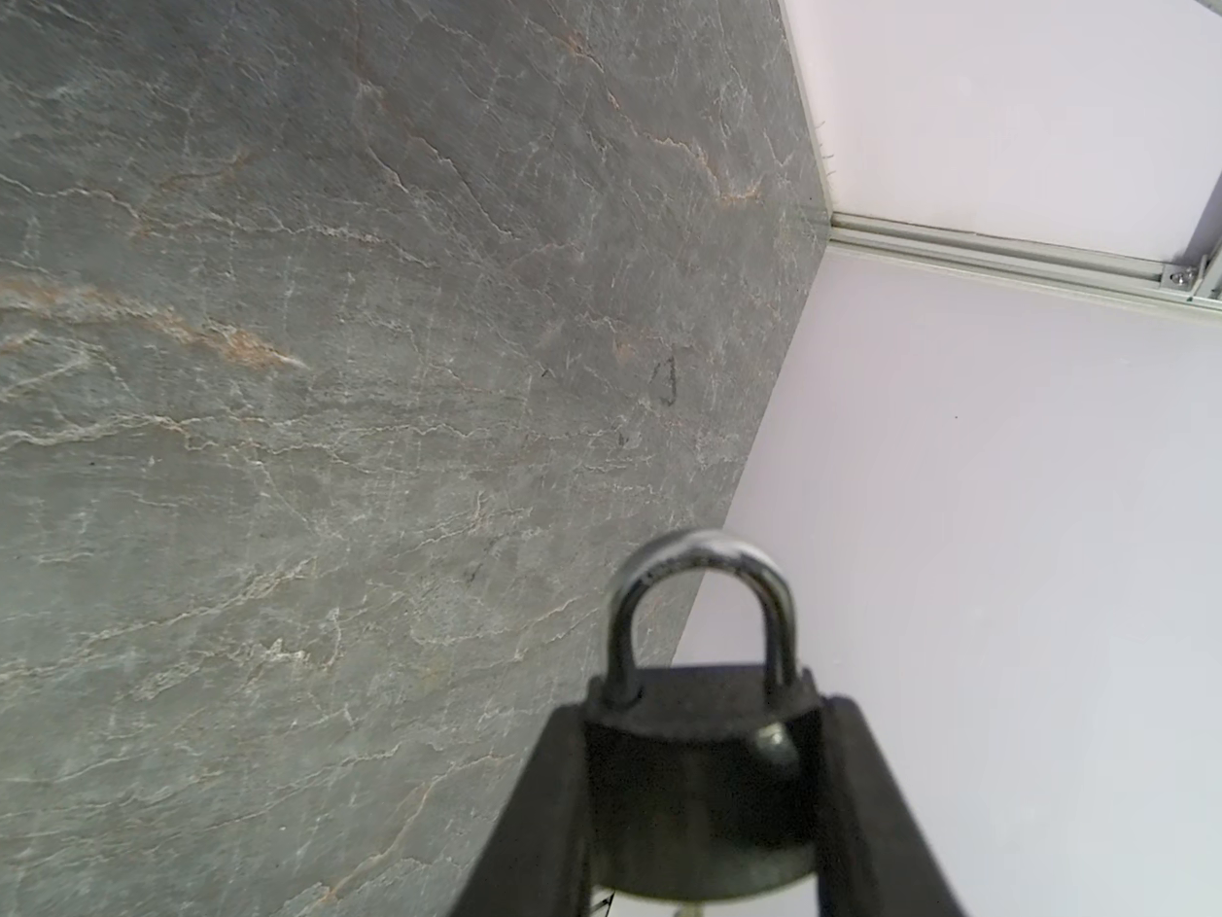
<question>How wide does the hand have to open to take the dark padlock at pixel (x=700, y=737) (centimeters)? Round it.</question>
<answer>Something like 3 cm.</answer>
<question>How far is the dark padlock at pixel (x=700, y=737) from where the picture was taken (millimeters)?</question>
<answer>Maybe 80 mm.</answer>
